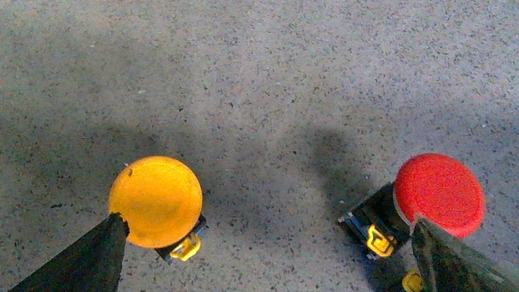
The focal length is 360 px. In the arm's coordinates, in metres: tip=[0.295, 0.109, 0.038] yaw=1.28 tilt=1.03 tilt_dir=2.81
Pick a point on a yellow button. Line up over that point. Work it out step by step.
Yellow button: pixel (156, 202)
Spot straight below the gripper: (231, 285)
Offset right in the picture ≈ -0.036 m
Offset up in the picture ≈ 0.019 m
Picture right, in the arm's axes = (cos(yaw), sin(yaw)) = (cos(1.28), sin(1.28)) = (0.287, 0.958)
Picture up, in the arm's axes = (-sin(yaw), cos(yaw)) = (-0.958, 0.287)
Move = offset right × picture right + offset up × picture up = -0.036 × (0.287, 0.958) + 0.019 × (-0.958, 0.287) = (-0.029, -0.029) m
Goal = tip + move = (0.295, 0.109) + (-0.029, -0.029) = (0.266, 0.080) m
Length of the move = √((-0.029)² + (-0.029)²) = 0.041 m
Already lined up (within 0.02 m)? 0.041 ≥ 0.02, so no
